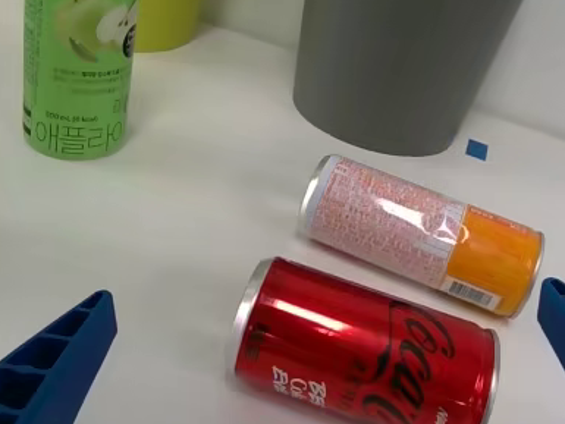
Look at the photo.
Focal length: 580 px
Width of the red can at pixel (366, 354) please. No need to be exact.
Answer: Roughly 0.05 m
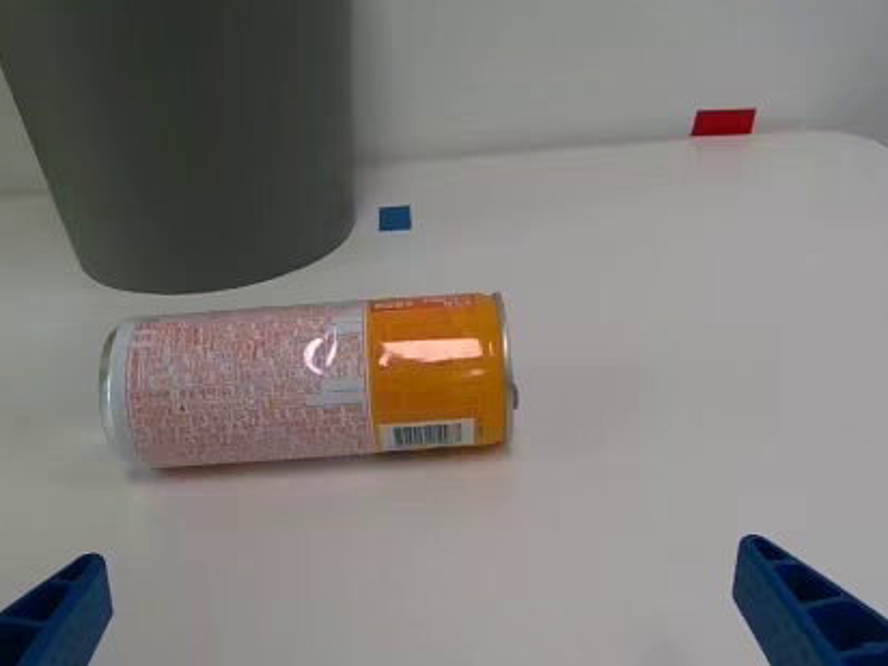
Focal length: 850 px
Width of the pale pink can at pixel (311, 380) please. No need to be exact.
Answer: Roughly 0.05 m
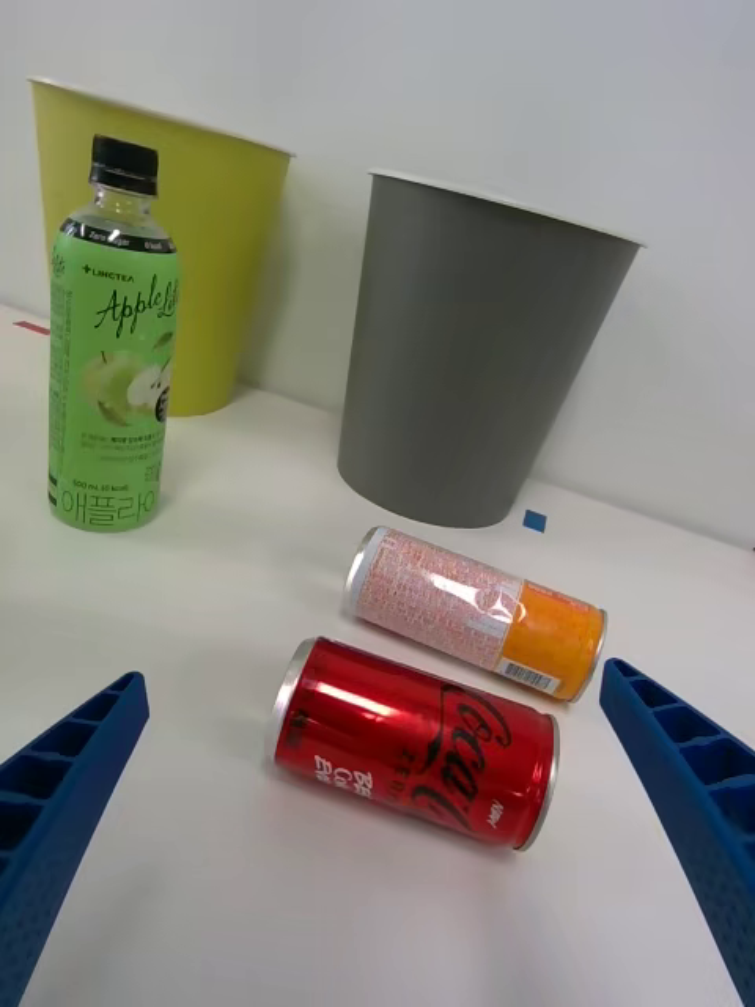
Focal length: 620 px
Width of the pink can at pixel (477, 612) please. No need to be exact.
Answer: Roughly 0.05 m
